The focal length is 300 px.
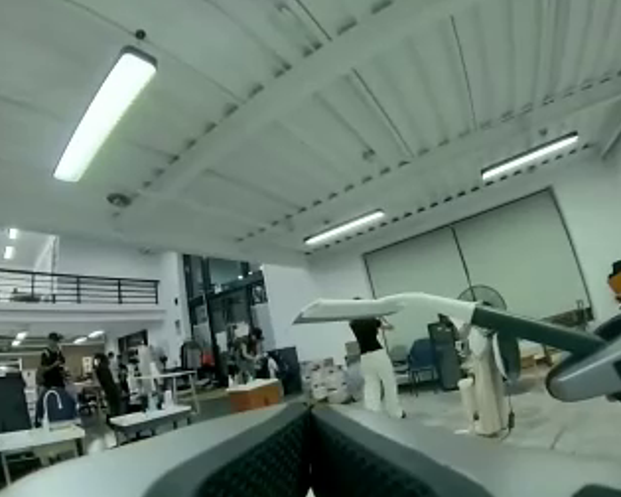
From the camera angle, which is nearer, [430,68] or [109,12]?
[109,12]

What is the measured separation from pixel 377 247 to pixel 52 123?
4.70 meters

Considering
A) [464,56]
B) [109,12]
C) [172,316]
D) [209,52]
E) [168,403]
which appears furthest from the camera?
[172,316]

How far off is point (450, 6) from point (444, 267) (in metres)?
4.10

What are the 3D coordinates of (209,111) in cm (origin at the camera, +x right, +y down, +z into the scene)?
(-72.1, -99.4, 199.1)

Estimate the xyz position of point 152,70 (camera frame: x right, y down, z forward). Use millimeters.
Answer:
(-753, -865, 1219)

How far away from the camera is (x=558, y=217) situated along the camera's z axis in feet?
12.88

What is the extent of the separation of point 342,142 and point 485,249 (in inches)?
129.18

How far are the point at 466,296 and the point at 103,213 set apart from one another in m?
5.10

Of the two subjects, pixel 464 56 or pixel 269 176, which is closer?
pixel 464 56

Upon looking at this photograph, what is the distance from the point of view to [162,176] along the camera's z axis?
249.6cm

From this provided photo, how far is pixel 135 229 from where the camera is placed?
3.19 metres

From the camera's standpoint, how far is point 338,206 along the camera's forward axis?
3922 millimetres

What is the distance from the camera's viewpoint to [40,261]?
5500mm

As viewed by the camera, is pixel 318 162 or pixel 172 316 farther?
pixel 172 316

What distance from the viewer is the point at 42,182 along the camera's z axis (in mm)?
2091

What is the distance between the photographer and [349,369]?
476.5 cm

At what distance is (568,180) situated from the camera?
3.83 meters

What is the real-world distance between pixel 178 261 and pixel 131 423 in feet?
12.34

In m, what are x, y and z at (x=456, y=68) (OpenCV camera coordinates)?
(1.117, -1.394, 1.976)

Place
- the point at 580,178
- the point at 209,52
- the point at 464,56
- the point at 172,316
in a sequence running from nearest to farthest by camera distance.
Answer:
the point at 209,52 < the point at 464,56 < the point at 580,178 < the point at 172,316

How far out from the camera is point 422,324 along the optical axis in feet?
15.25

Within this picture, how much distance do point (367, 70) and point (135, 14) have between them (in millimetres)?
1486
